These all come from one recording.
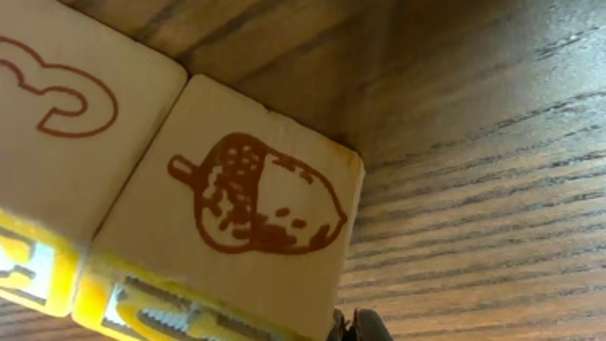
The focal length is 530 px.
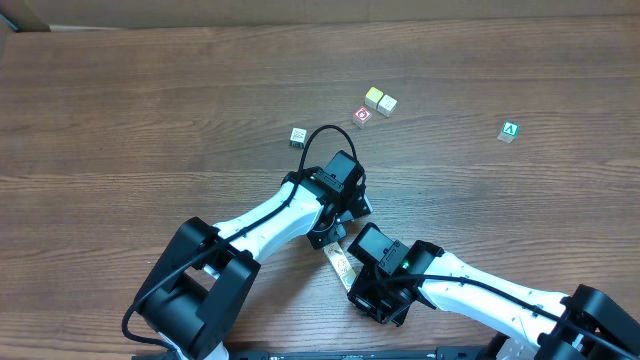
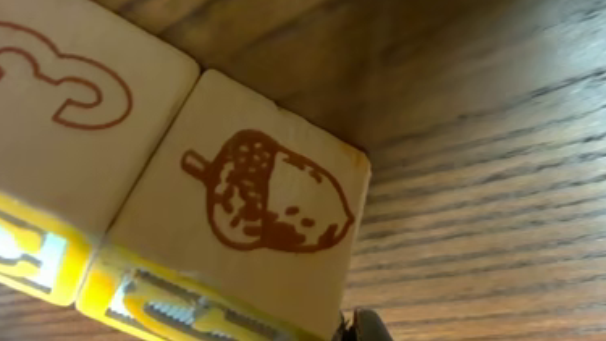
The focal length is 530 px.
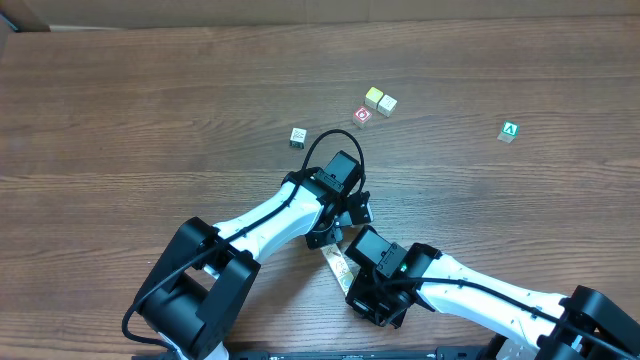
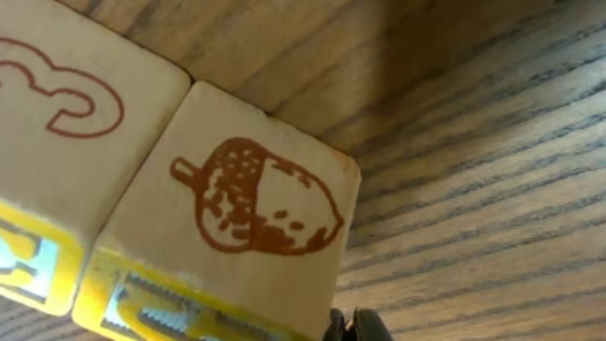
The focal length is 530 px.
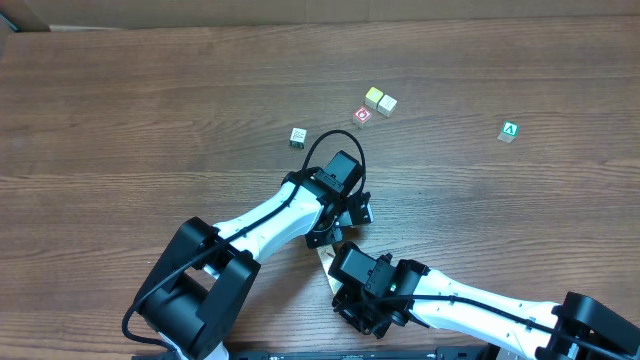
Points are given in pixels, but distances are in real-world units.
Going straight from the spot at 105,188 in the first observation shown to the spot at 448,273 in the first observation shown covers 7 centimetres.
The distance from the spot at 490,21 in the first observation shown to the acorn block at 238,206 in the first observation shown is 4 centimetres.
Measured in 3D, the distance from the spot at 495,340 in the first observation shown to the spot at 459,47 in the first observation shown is 8 centimetres.
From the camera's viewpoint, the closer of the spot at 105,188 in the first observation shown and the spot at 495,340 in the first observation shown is the spot at 105,188 in the first observation shown.
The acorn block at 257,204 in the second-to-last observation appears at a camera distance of 8 centimetres.
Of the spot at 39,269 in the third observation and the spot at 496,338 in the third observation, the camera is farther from the spot at 496,338 in the third observation.
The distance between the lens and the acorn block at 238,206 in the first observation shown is 7 centimetres.
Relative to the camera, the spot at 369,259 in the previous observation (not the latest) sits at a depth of 11 centimetres.
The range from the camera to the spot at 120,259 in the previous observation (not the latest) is 7 centimetres.
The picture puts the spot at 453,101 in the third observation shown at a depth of 7 centimetres.
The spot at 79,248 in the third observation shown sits 7 centimetres from the camera.
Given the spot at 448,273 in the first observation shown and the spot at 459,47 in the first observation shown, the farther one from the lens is the spot at 448,273 in the first observation shown.
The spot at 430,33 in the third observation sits 6 centimetres from the camera.
